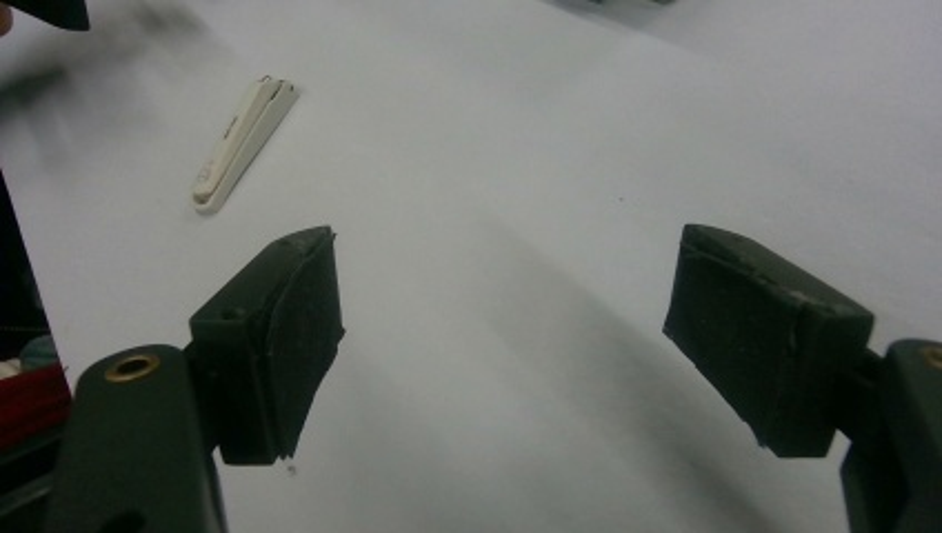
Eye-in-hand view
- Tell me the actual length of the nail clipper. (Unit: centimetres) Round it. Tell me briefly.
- In real life, the nail clipper is about 7 cm long.
